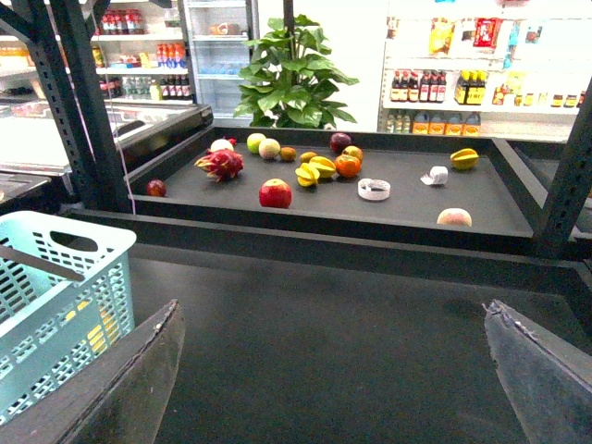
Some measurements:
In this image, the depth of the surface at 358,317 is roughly 27 inches.
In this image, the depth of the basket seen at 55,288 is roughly 17 inches.
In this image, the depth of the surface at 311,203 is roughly 44 inches.
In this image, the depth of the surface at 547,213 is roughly 28 inches.
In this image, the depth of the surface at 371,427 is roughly 20 inches.
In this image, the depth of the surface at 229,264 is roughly 33 inches.
